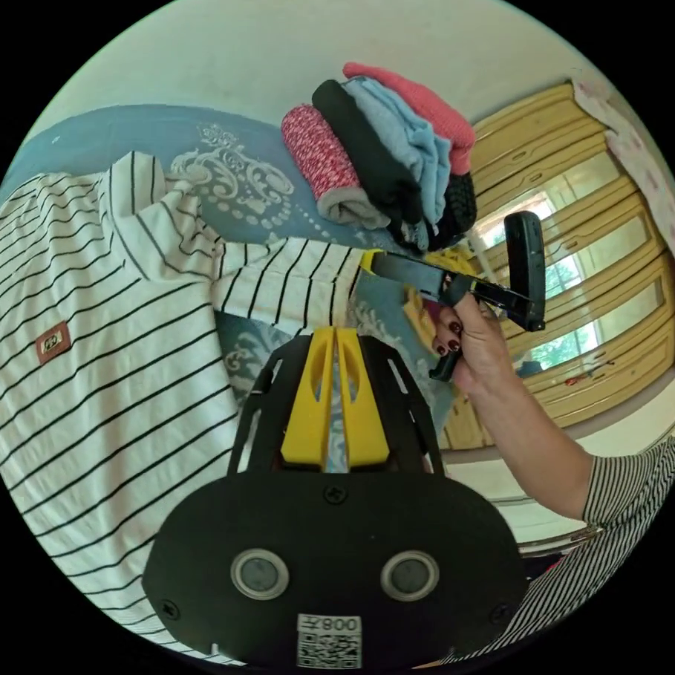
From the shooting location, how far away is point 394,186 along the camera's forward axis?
34.8 centimetres

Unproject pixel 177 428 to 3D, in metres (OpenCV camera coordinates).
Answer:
(-0.146, 0.083, 0.147)

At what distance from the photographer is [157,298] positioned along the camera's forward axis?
157 mm

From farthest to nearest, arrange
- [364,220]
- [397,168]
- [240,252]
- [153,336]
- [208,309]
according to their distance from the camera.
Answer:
[364,220] → [397,168] → [240,252] → [208,309] → [153,336]

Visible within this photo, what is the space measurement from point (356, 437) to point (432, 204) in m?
0.607

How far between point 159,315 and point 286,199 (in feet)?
1.073

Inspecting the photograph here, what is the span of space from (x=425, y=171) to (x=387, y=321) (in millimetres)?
349

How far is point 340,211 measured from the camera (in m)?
0.417

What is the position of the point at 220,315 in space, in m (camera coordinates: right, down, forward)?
(-0.132, -0.024, 0.215)

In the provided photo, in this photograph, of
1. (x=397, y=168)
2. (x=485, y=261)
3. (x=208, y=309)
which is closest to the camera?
(x=208, y=309)

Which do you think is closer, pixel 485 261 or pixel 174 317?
pixel 174 317

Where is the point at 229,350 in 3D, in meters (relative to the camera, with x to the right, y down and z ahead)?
(-0.118, 0.014, 0.209)

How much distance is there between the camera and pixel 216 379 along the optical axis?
18.8cm

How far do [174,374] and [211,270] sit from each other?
0.404 ft

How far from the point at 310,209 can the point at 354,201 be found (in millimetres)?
95

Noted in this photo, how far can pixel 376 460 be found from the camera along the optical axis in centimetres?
6.1

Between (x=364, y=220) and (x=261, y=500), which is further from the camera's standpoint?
(x=364, y=220)

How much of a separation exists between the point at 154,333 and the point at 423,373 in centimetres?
51.7

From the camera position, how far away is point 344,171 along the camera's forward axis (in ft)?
1.138

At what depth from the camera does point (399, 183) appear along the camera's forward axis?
34.2 cm

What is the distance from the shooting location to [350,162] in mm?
358

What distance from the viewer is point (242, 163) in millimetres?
304

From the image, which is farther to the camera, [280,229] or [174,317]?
[280,229]
